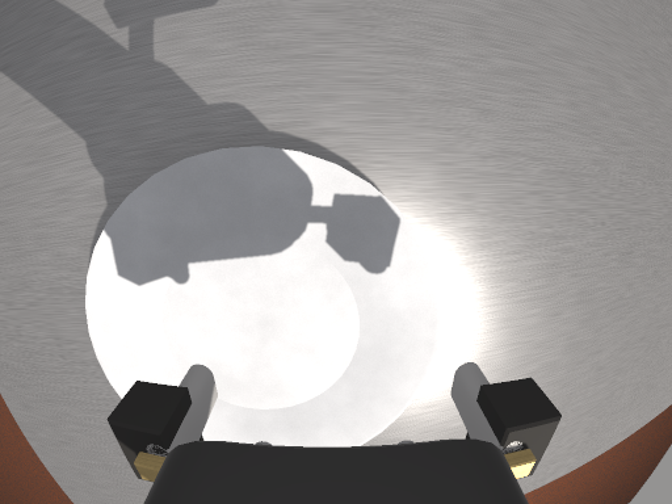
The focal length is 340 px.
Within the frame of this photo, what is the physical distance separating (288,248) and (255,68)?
0.098 metres

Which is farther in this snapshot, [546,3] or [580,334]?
[580,334]

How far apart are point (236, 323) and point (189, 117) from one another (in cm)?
11.7

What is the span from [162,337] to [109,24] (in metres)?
0.192

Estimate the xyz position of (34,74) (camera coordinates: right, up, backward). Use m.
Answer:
(-0.190, 0.112, -0.128)

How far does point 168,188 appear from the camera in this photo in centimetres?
14.6

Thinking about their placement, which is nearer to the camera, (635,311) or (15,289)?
(15,289)

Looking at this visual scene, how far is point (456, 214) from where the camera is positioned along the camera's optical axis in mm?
189

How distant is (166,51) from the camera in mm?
143

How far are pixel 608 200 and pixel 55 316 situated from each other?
16.57 inches

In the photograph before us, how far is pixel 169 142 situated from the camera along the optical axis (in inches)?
6.19

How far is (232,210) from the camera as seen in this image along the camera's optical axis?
16.3cm

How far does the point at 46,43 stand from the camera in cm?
12.4

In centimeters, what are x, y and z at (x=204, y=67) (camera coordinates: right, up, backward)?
(-7.0, 9.7, -14.9)

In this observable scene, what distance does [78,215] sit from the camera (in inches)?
6.23

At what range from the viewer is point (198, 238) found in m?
0.167

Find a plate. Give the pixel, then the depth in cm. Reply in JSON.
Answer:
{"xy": [268, 295], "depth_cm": 18.3}
